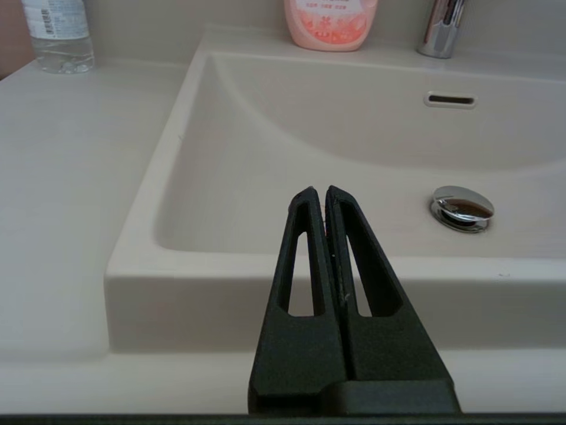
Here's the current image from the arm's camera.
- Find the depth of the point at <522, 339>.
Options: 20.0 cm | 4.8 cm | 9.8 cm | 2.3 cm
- 20.0 cm
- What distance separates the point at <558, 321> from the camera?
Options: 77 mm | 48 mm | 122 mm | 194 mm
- 194 mm
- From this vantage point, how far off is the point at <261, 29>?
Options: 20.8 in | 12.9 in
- 20.8 in
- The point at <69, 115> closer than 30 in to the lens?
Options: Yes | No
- Yes
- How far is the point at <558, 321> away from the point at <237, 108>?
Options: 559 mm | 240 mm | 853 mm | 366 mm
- 366 mm
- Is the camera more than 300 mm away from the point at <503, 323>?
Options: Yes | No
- No
